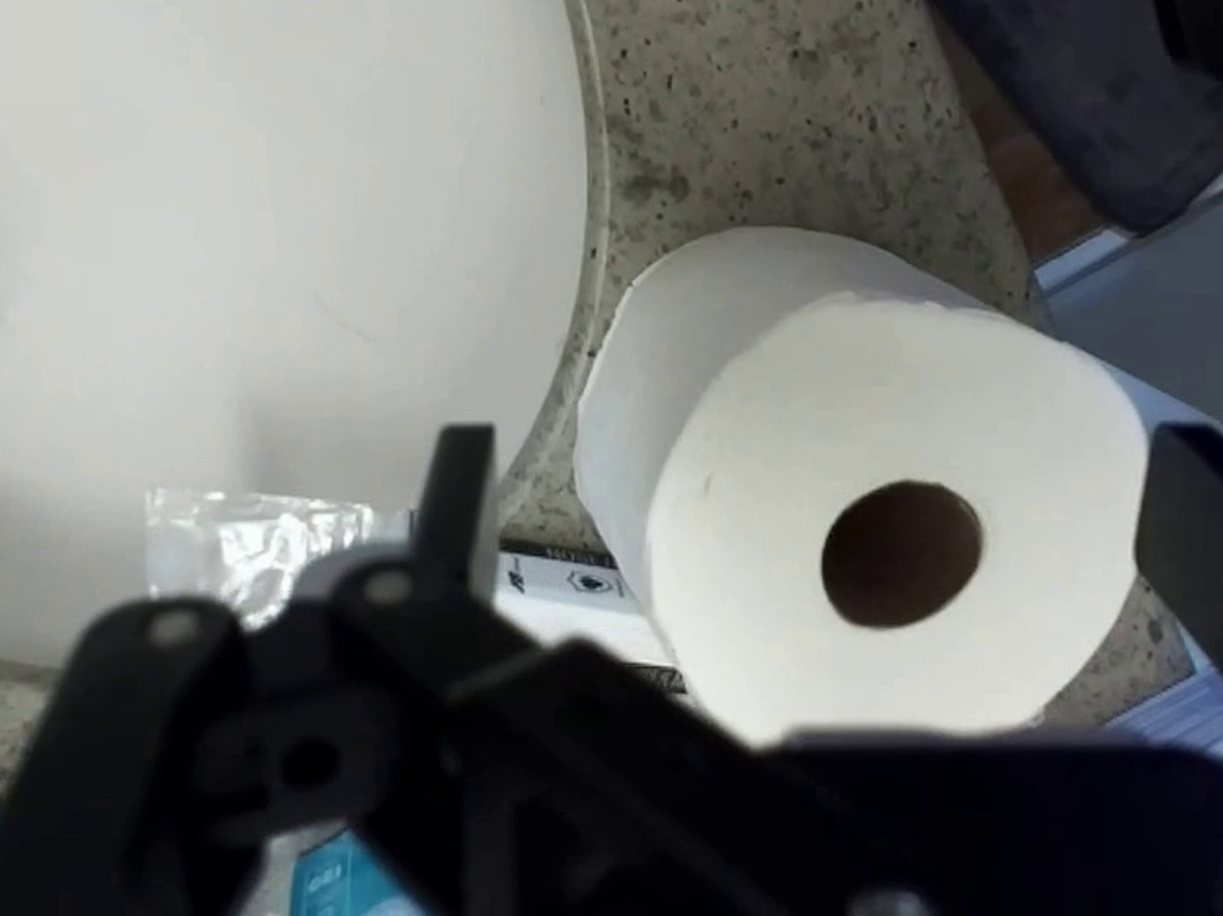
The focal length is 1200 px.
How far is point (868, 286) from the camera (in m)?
0.299
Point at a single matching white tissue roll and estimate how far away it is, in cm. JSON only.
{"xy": [874, 445], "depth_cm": 29.5}
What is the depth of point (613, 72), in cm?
37.8
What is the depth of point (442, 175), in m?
0.443
